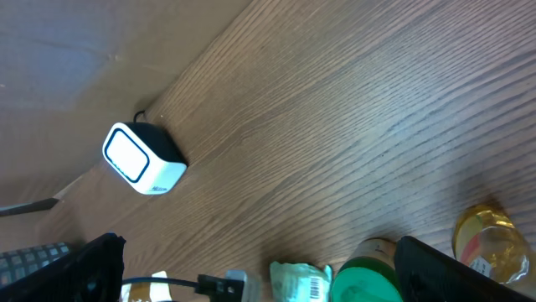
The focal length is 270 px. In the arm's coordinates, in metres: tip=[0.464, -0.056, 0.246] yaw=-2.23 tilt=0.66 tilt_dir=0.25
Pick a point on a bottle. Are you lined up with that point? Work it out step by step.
Bottle: pixel (492, 250)
Going straight down, the gripper lands at: (383, 174)
Error right in the image: about 0.088 m
Error up in the image: about -0.042 m
Image right, in the arm's axes = (cos(yaw), sin(yaw)) = (cos(-2.23), sin(-2.23)) = (-0.612, -0.790)
Image up, in the arm's axes = (-sin(yaw), cos(yaw)) = (0.790, -0.612)
Move = error right * image right + error up * image up = 0.088 * (-0.612, -0.790) + (-0.042) * (0.790, -0.612) = (-0.087, -0.044) m
Target = tip + move = (0.464, -0.056) + (-0.087, -0.044) = (0.377, -0.100) m
Length of the move = sqrt((-0.087)^2 + (-0.044)^2) = 0.097 m
Lined up (within 0.02 m)? 0.097 >= 0.02, so no
